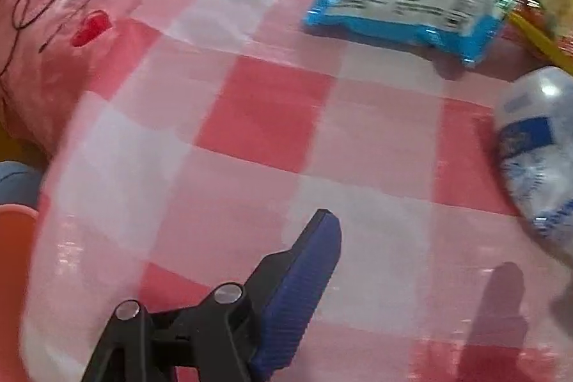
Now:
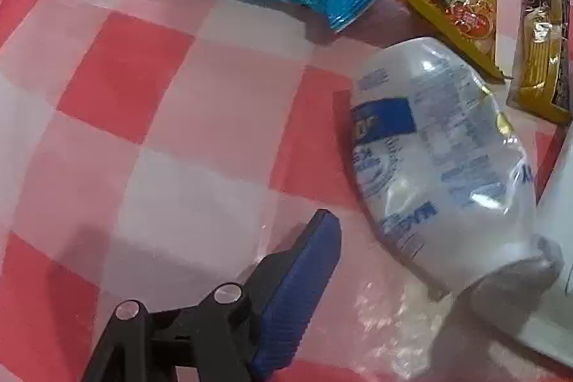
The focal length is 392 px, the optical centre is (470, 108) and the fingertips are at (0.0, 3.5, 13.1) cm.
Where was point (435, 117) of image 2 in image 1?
[569, 131]
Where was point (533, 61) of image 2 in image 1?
out of view
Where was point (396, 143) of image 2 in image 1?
[540, 154]
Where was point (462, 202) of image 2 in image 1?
out of view
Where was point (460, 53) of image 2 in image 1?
out of view
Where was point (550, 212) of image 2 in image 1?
out of view
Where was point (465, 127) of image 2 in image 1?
out of view
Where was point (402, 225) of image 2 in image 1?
[552, 220]
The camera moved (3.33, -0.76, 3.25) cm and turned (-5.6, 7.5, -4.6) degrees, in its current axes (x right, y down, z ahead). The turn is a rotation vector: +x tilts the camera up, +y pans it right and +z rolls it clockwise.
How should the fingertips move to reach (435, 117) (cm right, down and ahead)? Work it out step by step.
Same point in image 1: (569, 131)
Lens distortion: small
Corrected for the turn = (569, 131) rotated by (5.6, -7.5, 4.6) degrees = (515, 98)
Parallax in x = 515 - 435 = 80 px
Pixels from centre = 515 - 470 = 45 px
Depth = (focal length * move right - pixels from centre * move ahead) / parallax = (392 * 3.33 - 45 * 3.25) / 80 = (1305.36 - 146.25) / 80 = 1159.11 / 80 = 14.5 cm
Right of the camera = (x - centre x) * depth / focal length = (435 - 470) * 14.5 / 392 = -1.3 cm
Down from the camera = (y - centre y) * depth / focal length = (117 - 108) * 14.5 / 392 = 0.3 cm
Offset = (right, down, depth) - fingertips = (-1.3, 0.3, 14.5) - (0.0, 3.5, 13.1) = (-1.3, -3.2, 1.4) cm
Between the fingers? no
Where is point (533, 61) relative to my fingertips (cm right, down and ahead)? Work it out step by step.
Same point in image 1: out of view, so can't triangulate
Estimated depth ≈ 19.8 cm
Right of the camera = (x - centre x) * depth / focal length = (533 - 470) * 19.8 / 392 = 3.2 cm
Down from the camera = (y - centre y) * depth / focal length = (61 - 108) * 19.8 / 392 = -2.4 cm
Offset = (right, down, depth) - fingertips = (3.2, -2.4, 19.8) - (0.0, 3.5, 13.1) = (3.2, -5.9, 6.7) cm
Between the fingers? no
